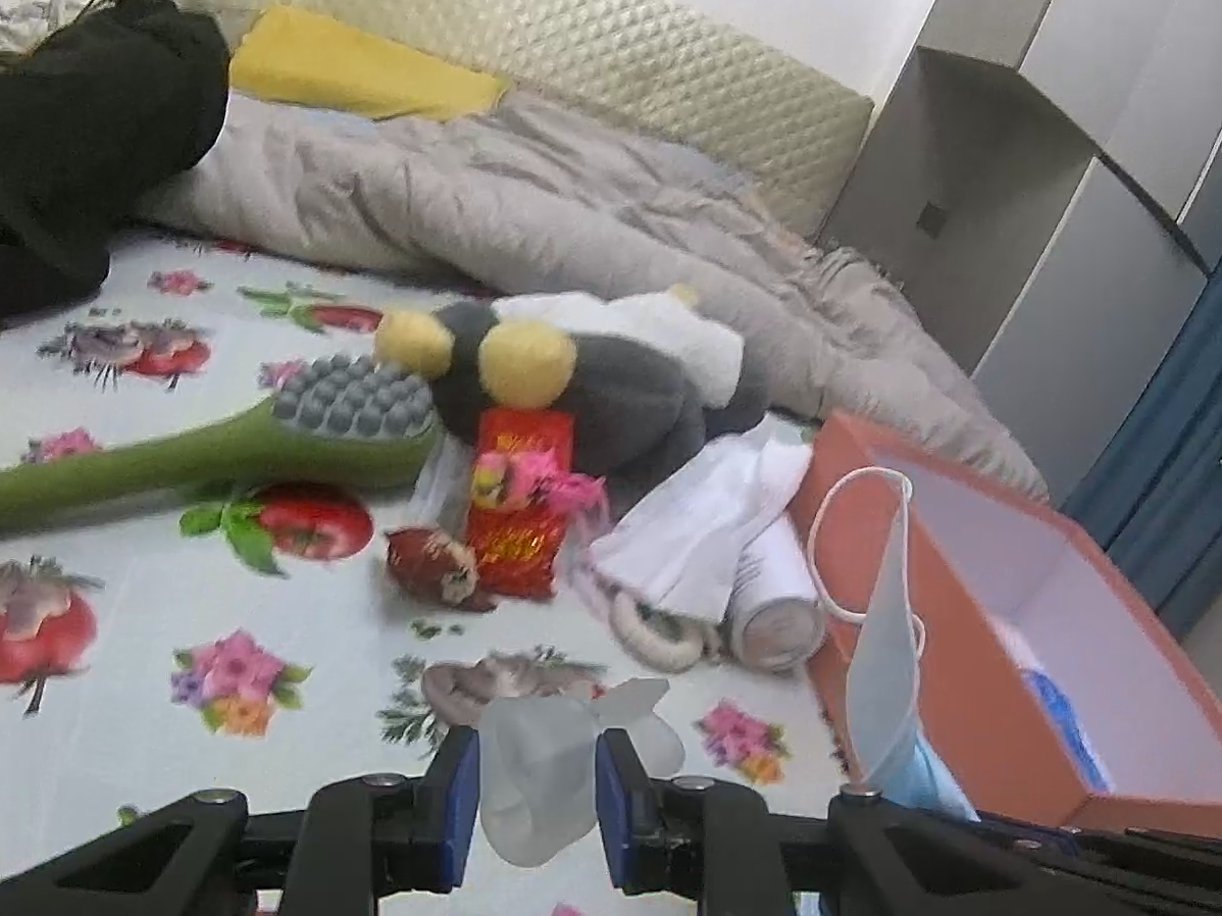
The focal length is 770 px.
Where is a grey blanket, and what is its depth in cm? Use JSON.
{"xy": [526, 198], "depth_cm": 72.4}
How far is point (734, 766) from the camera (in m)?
0.367
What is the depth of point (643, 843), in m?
0.101
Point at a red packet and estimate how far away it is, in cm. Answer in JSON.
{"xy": [515, 543], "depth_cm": 40.8}
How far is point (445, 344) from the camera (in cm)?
45.9
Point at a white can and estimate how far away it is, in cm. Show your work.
Location: (775, 616)
Opposite edges: (748, 544), (790, 668)
Size in pixels = √((790 − 748)² + (668 − 544)²) = 131 px
Real size ≈ 7.8 cm
Distance = focal length × real size / size in pixels = 770 × 7.8 / 131 = 45.8 cm
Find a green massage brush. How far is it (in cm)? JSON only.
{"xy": [356, 423], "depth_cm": 40.9}
